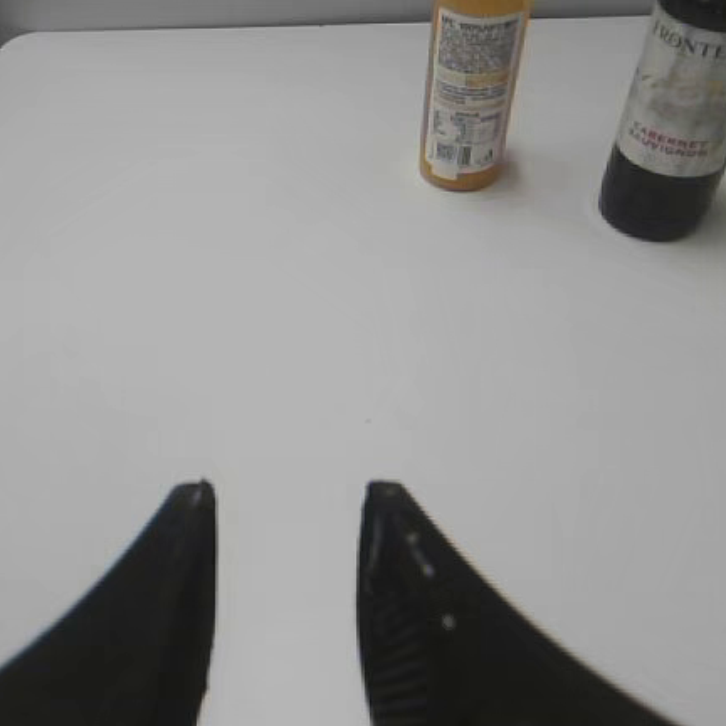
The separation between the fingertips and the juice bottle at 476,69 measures 340 millimeters.
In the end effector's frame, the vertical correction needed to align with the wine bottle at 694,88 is 41 millimeters up.
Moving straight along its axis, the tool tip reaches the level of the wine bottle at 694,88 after 282 millimeters.
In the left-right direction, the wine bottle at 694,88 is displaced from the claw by 184 millimeters right.
